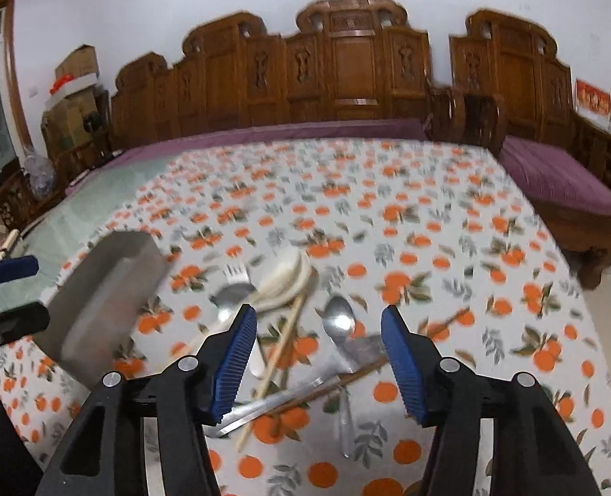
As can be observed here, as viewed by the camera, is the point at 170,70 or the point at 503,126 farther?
the point at 170,70

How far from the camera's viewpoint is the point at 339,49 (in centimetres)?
100.8

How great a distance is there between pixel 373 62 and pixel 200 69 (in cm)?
94.0

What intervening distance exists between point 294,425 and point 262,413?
1.06 inches

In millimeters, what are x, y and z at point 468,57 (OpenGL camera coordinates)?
(727, 869, -842)

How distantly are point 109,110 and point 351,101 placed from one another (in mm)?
1835

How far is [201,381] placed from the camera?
6.8 centimetres

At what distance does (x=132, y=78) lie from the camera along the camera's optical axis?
51.99 inches

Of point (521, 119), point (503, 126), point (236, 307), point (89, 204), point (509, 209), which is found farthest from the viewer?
point (521, 119)

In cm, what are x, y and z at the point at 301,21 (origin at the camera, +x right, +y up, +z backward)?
(-3.5, 108.3, -97.4)

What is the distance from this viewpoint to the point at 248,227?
0.38m

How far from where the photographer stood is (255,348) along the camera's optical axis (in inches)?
9.23

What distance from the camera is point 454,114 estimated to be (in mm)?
559

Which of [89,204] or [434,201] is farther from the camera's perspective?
[89,204]

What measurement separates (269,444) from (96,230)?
0.56 meters

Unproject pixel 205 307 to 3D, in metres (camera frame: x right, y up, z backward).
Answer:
(-0.108, -0.064, -0.278)

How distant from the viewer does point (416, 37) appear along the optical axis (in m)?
0.87

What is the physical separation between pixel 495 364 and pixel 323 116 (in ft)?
4.03

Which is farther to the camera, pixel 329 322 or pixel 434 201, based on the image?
pixel 434 201

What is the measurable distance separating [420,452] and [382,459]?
0.03 meters

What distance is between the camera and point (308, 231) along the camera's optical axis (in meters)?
0.36

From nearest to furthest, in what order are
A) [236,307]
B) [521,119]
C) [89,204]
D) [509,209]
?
[236,307] < [509,209] < [89,204] < [521,119]

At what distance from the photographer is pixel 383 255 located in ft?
1.00
